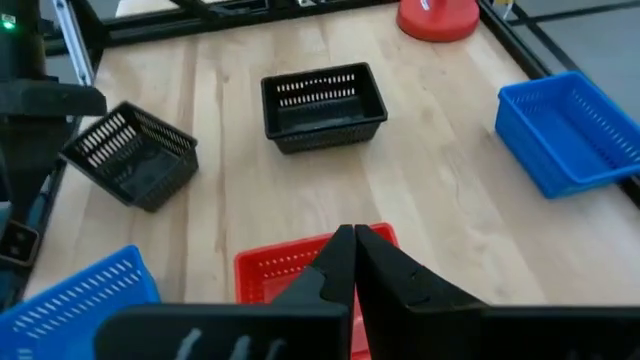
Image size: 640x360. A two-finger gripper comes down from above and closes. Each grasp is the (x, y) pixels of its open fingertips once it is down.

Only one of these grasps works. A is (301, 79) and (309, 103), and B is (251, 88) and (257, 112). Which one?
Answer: A

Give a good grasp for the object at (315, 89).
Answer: [[258, 128], [285, 125]]

